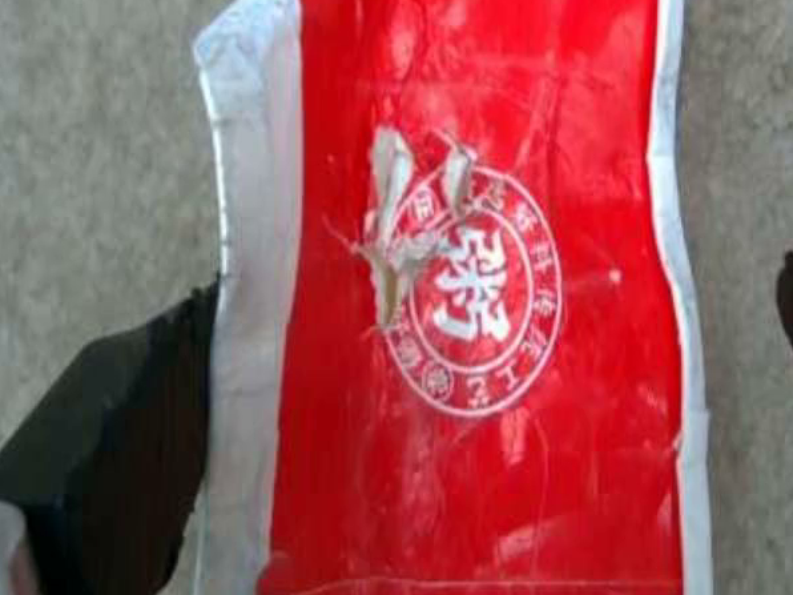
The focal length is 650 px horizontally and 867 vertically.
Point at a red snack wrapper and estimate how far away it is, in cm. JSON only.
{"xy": [459, 513], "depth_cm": 12.3}
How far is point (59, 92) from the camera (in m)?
0.194
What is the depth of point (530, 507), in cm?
12.4
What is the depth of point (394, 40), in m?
0.127
